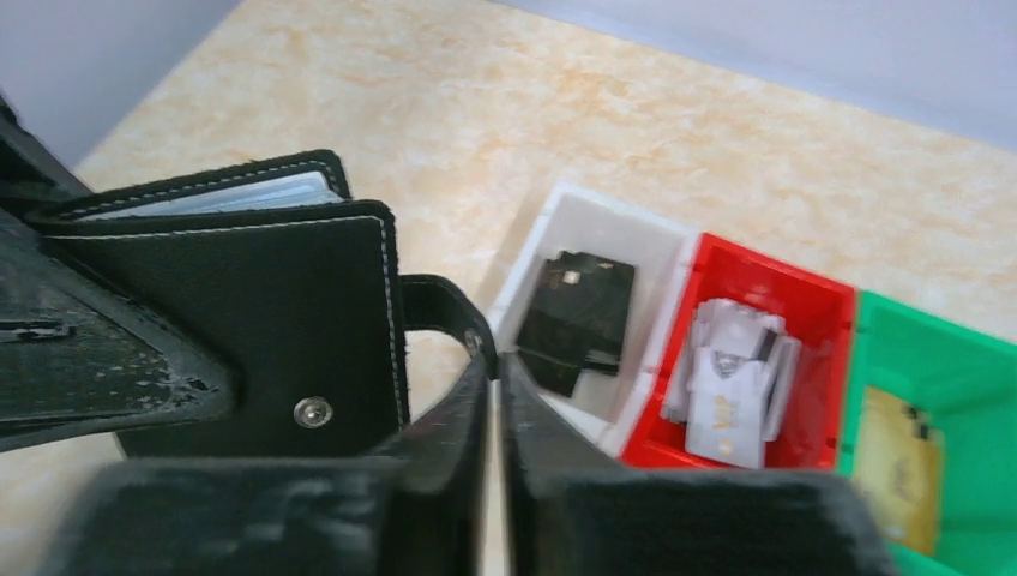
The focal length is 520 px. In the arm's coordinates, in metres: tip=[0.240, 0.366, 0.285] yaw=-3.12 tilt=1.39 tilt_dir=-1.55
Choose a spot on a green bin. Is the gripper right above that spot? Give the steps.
Green bin: at (944, 366)
Where the gripper would land: (495, 501)
Gap right in the image ~ 0.342 m
Gap up in the image ~ 0.090 m
Image right, in the arm's axes = (cos(yaw), sin(yaw)) = (cos(-3.12), sin(-3.12)) = (-1.000, -0.022)
Image up, in the arm's axes = (-sin(yaw), cos(yaw)) = (0.022, -1.000)
Move = gap right * image right + gap up * image up = 0.342 * (-1.000, -0.022) + 0.090 * (0.022, -1.000) = (-0.340, -0.098) m
Target = tip + move = (0.240, 0.366) + (-0.340, -0.098) = (-0.100, 0.268) m
Distance to move = sqrt((-0.340)**2 + (-0.098)**2) = 0.354 m
Lined up (within 0.02 m)? 0.354 >= 0.02, so no
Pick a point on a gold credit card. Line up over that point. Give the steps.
Gold credit card: at (898, 450)
Where the gripper would land: (495, 501)
Gap right in the image ~ 0.308 m
Gap up in the image ~ 0.034 m
Image right, in the arm's axes = (cos(yaw), sin(yaw)) = (cos(-3.12), sin(-3.12)) = (-1.000, -0.022)
Image up, in the arm's axes = (-sin(yaw), cos(yaw)) = (0.022, -1.000)
Move = gap right * image right + gap up * image up = 0.308 * (-1.000, -0.022) + 0.034 * (0.022, -1.000) = (-0.307, -0.041) m
Target = tip + move = (0.240, 0.366) + (-0.307, -0.041) = (-0.067, 0.325) m
Distance to move = sqrt((-0.307)**2 + (-0.041)**2) = 0.310 m
Lined up before moving (within 0.02 m)? 0.310 >= 0.02, so no
